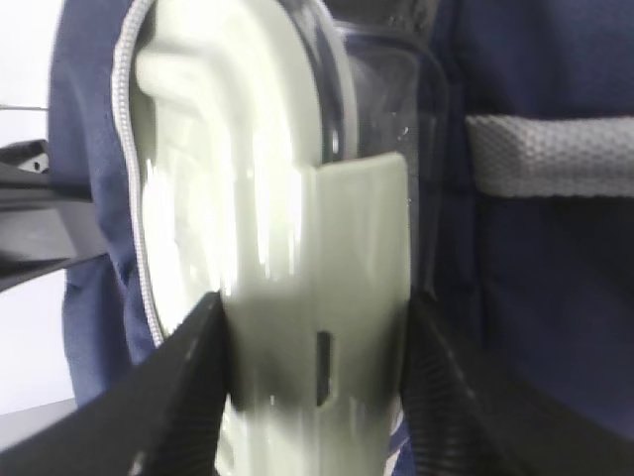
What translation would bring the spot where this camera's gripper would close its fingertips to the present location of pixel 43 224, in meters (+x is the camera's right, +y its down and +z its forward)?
(-0.104, -0.024, 0.066)

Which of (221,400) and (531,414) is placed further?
(221,400)

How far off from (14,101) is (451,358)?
601mm

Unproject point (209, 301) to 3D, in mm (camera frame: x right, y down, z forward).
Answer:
(-24, 18, 107)

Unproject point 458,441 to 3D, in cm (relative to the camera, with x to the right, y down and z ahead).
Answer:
(2.0, 3.3, 7.2)

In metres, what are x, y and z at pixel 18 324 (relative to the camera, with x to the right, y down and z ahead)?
(-0.392, 0.136, 0.638)

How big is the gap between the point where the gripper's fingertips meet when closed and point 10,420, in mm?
758

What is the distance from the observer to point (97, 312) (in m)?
0.19

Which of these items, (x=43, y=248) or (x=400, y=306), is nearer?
(x=400, y=306)

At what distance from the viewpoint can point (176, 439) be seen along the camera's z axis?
2.71 inches

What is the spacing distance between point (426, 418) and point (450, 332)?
0.054 feet

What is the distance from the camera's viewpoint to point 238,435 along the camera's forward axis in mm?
108

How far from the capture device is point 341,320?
88 millimetres

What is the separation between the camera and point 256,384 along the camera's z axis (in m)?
0.10

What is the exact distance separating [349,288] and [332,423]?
27 millimetres

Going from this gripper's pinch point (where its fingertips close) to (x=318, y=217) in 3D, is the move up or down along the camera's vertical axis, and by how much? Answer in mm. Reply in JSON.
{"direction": "up", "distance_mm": 26}

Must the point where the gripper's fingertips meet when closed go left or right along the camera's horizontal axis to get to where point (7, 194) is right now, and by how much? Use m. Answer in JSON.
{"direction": "left", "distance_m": 0.115}

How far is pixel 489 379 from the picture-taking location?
7.9cm

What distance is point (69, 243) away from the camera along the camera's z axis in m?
0.19

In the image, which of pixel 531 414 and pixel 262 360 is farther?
pixel 262 360

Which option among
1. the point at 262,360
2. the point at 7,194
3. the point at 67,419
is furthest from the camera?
the point at 7,194

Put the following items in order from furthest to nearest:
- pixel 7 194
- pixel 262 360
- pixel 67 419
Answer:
pixel 7 194
pixel 262 360
pixel 67 419

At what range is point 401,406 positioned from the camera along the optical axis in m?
0.11

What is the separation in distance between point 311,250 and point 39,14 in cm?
56.8

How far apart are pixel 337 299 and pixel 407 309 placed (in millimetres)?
25

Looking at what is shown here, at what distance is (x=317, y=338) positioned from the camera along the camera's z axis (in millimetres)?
88
